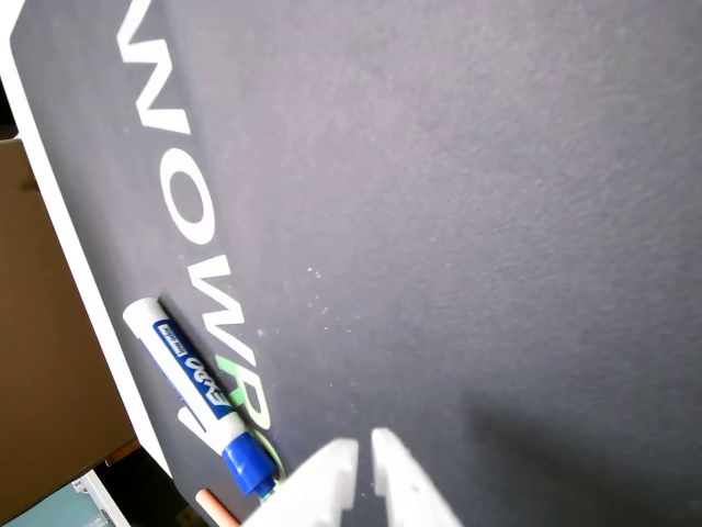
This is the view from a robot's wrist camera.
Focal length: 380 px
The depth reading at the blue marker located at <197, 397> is 19.1 centimetres.
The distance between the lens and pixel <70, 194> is 26.5 centimetres.
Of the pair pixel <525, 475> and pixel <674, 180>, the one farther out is pixel <525, 475>.
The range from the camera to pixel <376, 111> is 8.2 centimetres.
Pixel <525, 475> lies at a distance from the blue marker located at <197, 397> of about 15.6 centimetres.
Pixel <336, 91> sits 8.8 centimetres from the camera.
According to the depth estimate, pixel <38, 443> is 44.1 centimetres from the camera.
